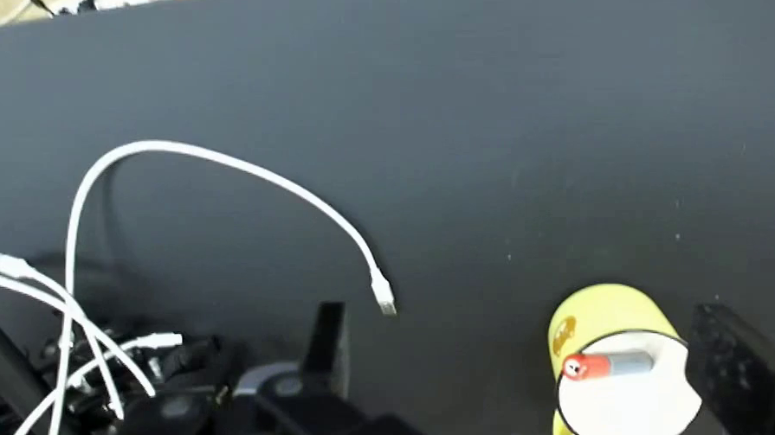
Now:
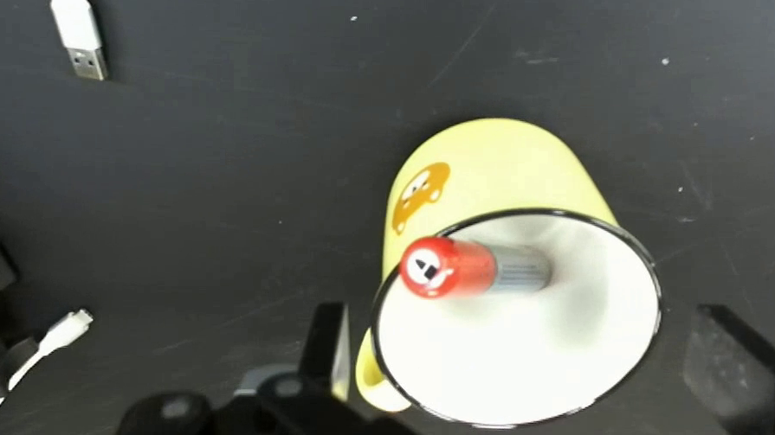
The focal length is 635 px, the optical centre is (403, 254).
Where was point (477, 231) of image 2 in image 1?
[596, 346]
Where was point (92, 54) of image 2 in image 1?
[390, 303]
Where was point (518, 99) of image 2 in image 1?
[607, 275]
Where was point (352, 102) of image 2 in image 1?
[518, 295]
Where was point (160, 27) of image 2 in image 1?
[420, 283]
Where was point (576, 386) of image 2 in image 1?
[670, 423]
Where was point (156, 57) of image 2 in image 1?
[419, 297]
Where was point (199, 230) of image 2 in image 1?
[449, 379]
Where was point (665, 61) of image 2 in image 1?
[680, 237]
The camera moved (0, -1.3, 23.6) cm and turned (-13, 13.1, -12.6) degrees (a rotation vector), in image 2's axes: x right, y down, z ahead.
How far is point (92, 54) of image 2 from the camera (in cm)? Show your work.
Same point in image 1: (390, 303)
Lens distortion: small
Corrected for the turn = (390, 303) rotated by (13, -13.1, 12.6) degrees = (247, 137)
Parallax in x = 247 − 92 = 155 px
Pixels from centre = 247 − 403 = -156 px
Depth = (focal length × move right − pixels from centre × move ahead) ÷ parallax = (635 × 0 − (-156) × 23.6) ÷ 155 = (0 − (-3681.6)) ÷ 155 = 3681.6 ÷ 155 = 23.8 cm
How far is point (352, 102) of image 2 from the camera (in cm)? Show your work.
Same point in image 1: (518, 295)
Lens distortion: small
Corrected for the turn = (518, 295) rotated by (13, -13.1, 12.6) degrees = (377, 159)
Parallax in y = 159 − 102 = 57 px
Pixels from centre = 159 − 254 = -95 px
Depth = (focal length × move down − pixels from centre × move ahead) ÷ parallax = (635 × (-1.3) − (-95) × 23.6) ÷ 57 = (-825.5 − (-2242)) ÷ 57 = 1416.5 ÷ 57 = 24.9 cm
